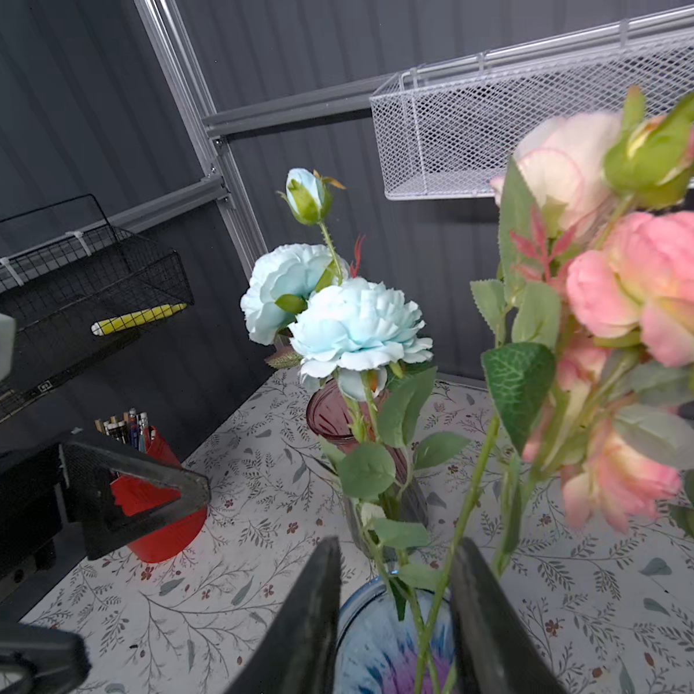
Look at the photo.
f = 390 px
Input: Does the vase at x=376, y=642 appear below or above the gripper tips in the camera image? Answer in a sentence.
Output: The vase at x=376, y=642 appears below the gripper tips in the camera image.
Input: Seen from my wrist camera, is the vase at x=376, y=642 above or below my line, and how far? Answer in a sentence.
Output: Nudge it 18 cm down.
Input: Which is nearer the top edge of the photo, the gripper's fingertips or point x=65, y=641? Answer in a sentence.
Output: The gripper's fingertips are nearer the top of the photo than point x=65, y=641.
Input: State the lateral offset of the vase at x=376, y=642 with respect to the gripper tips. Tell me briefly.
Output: Just about 1 cm left.
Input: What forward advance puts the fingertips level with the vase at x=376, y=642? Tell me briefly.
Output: Around 8 cm to go.
